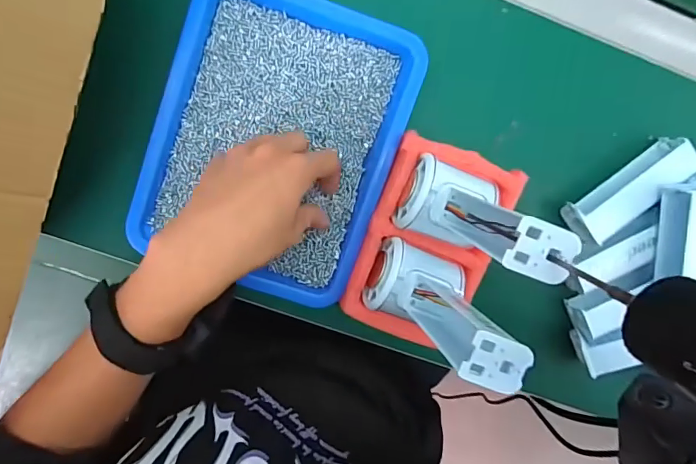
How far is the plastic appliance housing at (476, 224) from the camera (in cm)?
26.6
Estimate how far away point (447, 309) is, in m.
0.24
